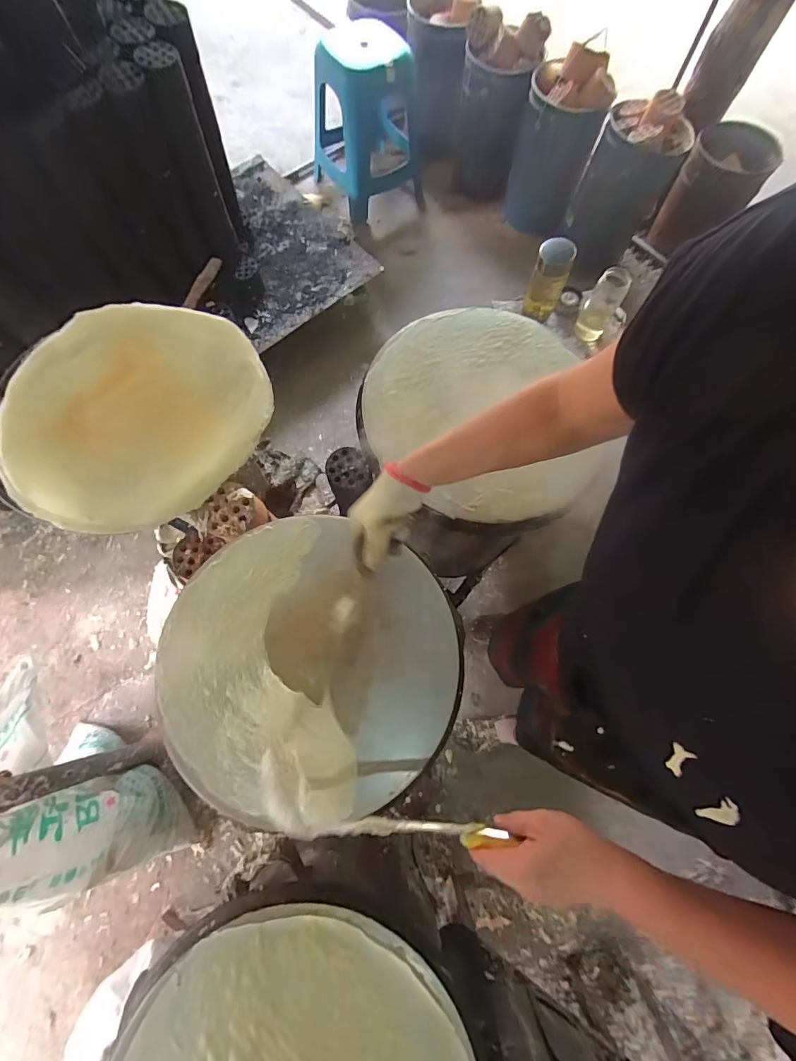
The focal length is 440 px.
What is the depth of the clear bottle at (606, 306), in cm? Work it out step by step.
Edge pixels: (621, 267), (580, 341)
Physical size ~ 20.9 cm
Apparent size = sqrt((621 - 580)**2 + (341 - 267)**2) = 85 px
Depth = focal length * physical size / apparent size = 440 * 20.9 / 85 = 108.2 cm
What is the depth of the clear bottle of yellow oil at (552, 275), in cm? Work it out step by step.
Edge pixels: (562, 237), (535, 320)
Physical size ~ 21.1 cm
Apparent size = sqrt((562 - 535)**2 + (320 - 237)**2) = 87 px
Depth = focal length * physical size / apparent size = 440 * 21.1 / 87 = 106.7 cm
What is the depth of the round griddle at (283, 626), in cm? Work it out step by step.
Edge pixels: (270, 522), (270, 829)
Physical size ~ 39.7 cm
Apparent size = 829 - 522 = 307 px
Depth = focal length * physical size / apparent size = 440 * 39.7 / 307 = 56.9 cm
